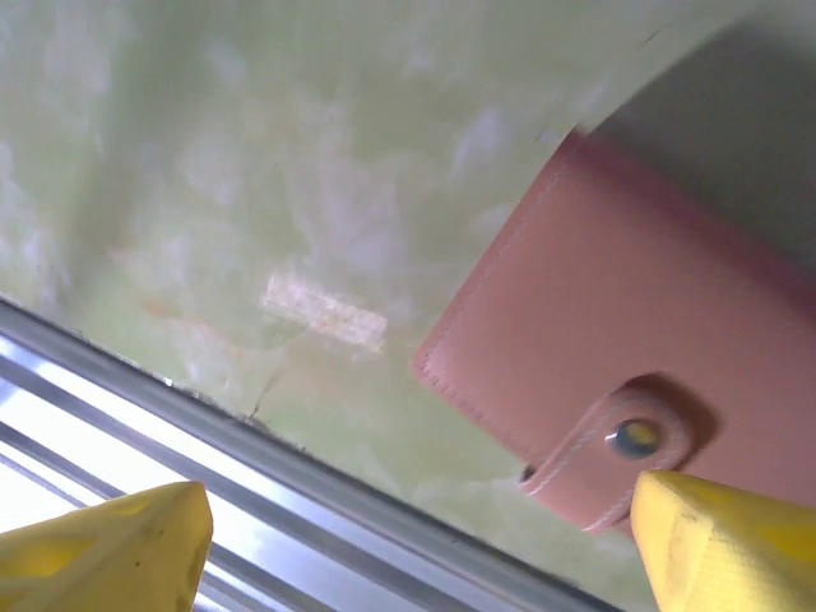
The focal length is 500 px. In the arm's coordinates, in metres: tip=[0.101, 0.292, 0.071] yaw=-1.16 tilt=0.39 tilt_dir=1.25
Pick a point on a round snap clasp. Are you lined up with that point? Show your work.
Round snap clasp: at (634, 437)
Going straight down, the gripper lands at: (466, 414)
Offset right in the picture ~ 0.041 m
Offset up in the picture ~ 0.002 m
Picture right, in the arm's axes = (cos(yaw), sin(yaw)) = (cos(-1.16), sin(-1.16)) = (0.399, -0.917)
Picture up, in the arm's axes = (-sin(yaw), cos(yaw)) = (0.917, 0.399)
Move = offset right * picture right + offset up * picture up = 0.041 * (0.399, -0.917) + 0.002 * (0.917, 0.399) = (0.018, -0.037) m
New position = tip + move = (0.101, 0.292) + (0.018, -0.037) = (0.119, 0.255) m
Length of the move = sqrt(0.018**2 + (-0.037)**2) = 0.041 m
Lined up (within 0.02 m)? 0.041 >= 0.02, so no
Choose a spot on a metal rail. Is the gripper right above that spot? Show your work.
Metal rail: at (193, 422)
Going straight down, the gripper lands at: (466, 414)
Offset right in the picture ~ -0.107 m
Offset up in the picture ~ -0.020 m
Picture right, in the arm's axes = (cos(yaw), sin(yaw)) = (cos(-1.16), sin(-1.16)) = (0.399, -0.917)
Picture up, in the arm's axes = (-sin(yaw), cos(yaw)) = (0.917, 0.399)
Move = offset right * picture right + offset up * picture up = -0.107 * (0.399, -0.917) + (-0.020) * (0.917, 0.399) = (-0.061, 0.090) m
New position = tip + move = (0.101, 0.292) + (-0.061, 0.090) = (0.040, 0.382) m
Length of the move = sqrt((-0.061)**2 + 0.090**2) = 0.109 m
Lined up (within 0.02 m)? 0.109 >= 0.02, so no
